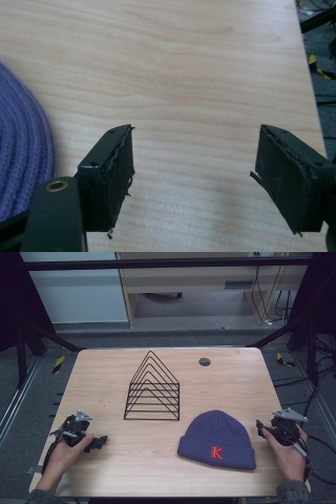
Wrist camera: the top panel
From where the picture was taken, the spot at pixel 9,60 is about 17.1 cm away.
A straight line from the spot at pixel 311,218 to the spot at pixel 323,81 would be 125.4 cm long.
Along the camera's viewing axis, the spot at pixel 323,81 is 107.2 cm out.
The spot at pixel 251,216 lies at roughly 11.7 cm from the camera.
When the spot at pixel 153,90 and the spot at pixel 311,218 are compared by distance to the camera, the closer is the spot at pixel 311,218.
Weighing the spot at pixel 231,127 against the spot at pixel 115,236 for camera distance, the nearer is the spot at pixel 115,236.
